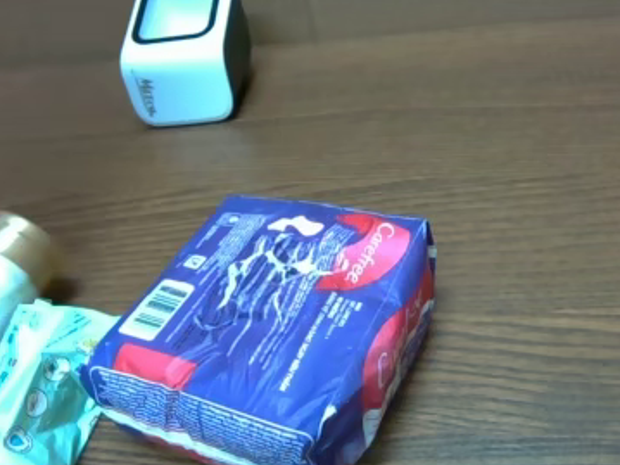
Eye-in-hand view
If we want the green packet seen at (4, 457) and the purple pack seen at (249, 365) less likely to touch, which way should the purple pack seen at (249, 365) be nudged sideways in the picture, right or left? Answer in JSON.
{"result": "right"}
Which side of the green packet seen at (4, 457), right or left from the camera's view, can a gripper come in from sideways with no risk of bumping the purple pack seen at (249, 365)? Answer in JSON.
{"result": "left"}
